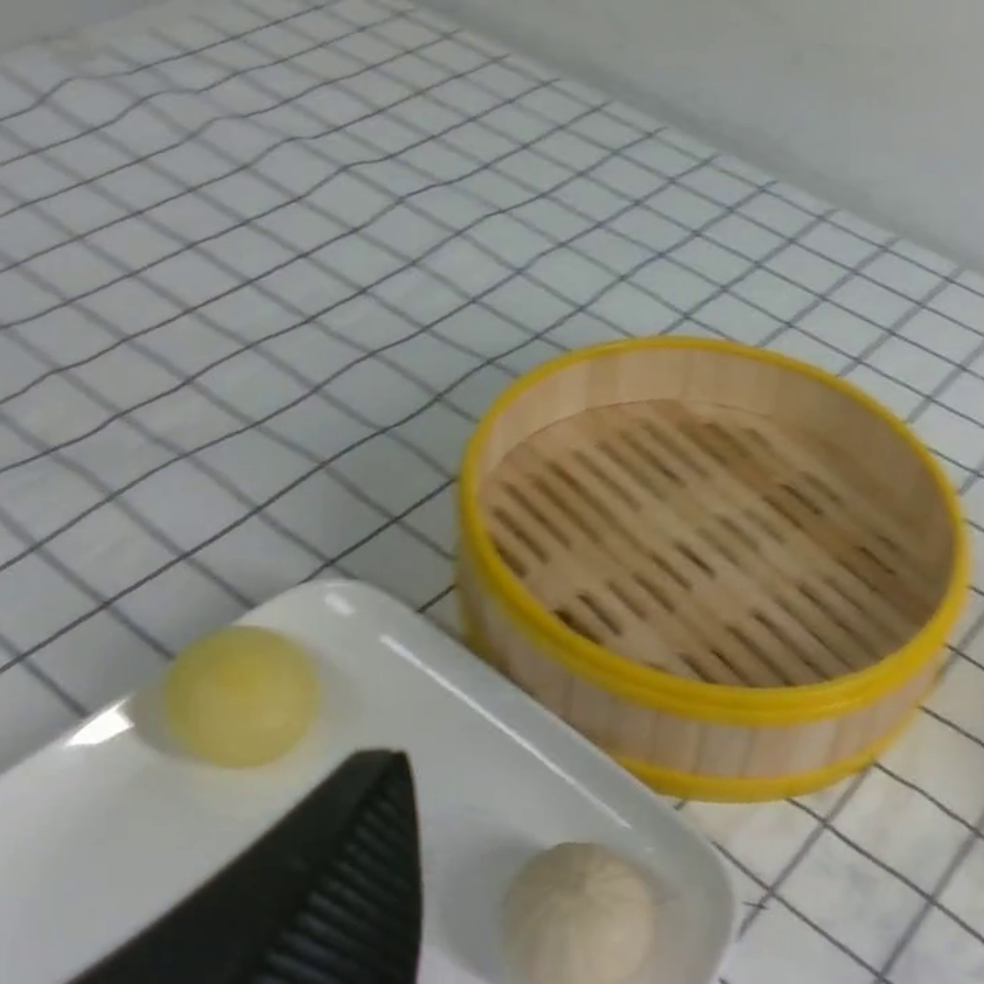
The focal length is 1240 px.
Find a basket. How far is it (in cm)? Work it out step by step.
Location: (714, 565)
Edges: (502, 396), (913, 708)
Size in the image = sqrt((913 - 502)**2 + (708 - 396)**2) = 516 px
Physical size ~ 23.0 cm
Depth = focal length * physical size / size in the image = 1240 * 23.0 / 516 = 55.3 cm
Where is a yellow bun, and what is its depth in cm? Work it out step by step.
Location: (239, 681)
Edges: (163, 697), (319, 697)
Size in the image = 319 - 163 = 156 px
Physical size ~ 5.6 cm
Depth = focal length * physical size / size in the image = 1240 * 5.6 / 156 = 44.5 cm
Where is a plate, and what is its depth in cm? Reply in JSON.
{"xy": [45, 869], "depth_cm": 44.2}
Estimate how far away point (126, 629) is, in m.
0.53
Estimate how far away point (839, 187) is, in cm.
86.8
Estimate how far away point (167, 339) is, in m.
0.67
